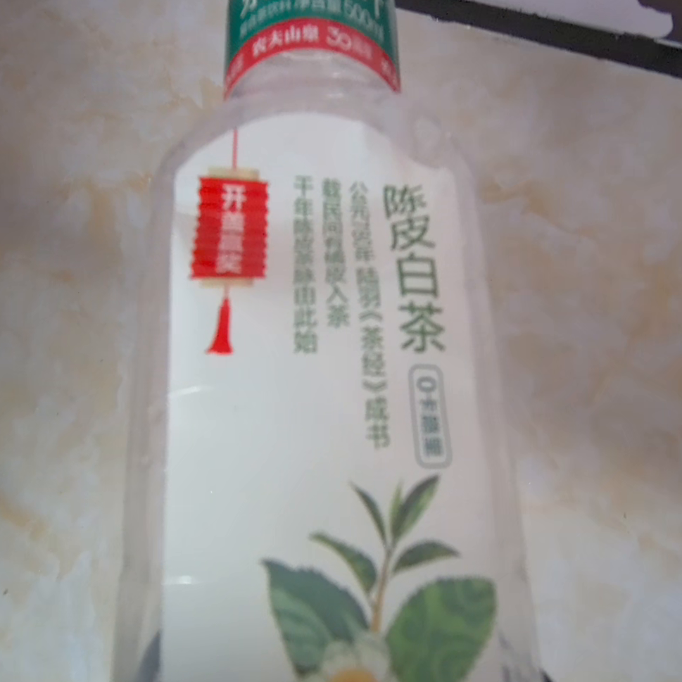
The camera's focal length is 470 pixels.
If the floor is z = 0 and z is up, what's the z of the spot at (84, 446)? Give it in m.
It's 0.00 m up.
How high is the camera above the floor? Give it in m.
It's 0.24 m up.
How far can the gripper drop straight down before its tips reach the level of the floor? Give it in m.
The drop is 0.13 m.
